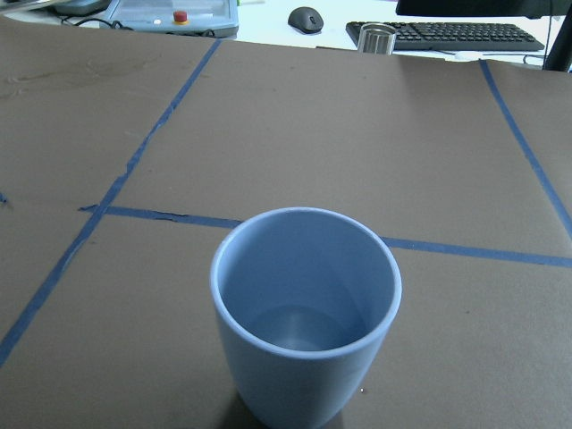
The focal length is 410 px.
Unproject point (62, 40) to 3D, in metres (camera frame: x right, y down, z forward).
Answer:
(-0.334, -0.256, 0.611)

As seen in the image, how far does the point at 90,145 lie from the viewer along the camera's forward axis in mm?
414

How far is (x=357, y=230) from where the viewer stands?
0.627 feet

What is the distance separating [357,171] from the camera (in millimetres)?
403

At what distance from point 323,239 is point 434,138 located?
308 mm

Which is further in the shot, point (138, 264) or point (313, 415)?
point (138, 264)

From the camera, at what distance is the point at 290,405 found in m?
0.18

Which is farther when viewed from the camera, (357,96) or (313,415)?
(357,96)

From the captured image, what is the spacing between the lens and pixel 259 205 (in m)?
0.36

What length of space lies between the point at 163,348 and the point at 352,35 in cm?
89.5

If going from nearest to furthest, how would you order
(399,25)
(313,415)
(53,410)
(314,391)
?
(314,391) < (313,415) < (53,410) < (399,25)

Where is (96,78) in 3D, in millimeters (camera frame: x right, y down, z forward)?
(-242, -172, 525)

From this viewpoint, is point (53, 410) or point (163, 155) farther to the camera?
point (163, 155)

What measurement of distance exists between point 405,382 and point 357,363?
0.11 m

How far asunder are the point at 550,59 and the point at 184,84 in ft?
1.98

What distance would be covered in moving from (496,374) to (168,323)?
0.679 feet

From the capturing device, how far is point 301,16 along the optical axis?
3.223ft

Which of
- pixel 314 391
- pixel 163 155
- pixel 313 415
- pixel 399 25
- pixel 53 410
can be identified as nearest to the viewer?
pixel 314 391

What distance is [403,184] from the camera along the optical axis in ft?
1.28

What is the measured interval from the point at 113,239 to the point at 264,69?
348 millimetres

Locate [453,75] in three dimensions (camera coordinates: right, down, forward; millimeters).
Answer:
(236, -195, 585)

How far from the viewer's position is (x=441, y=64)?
0.61 m

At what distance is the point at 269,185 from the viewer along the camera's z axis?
0.38m
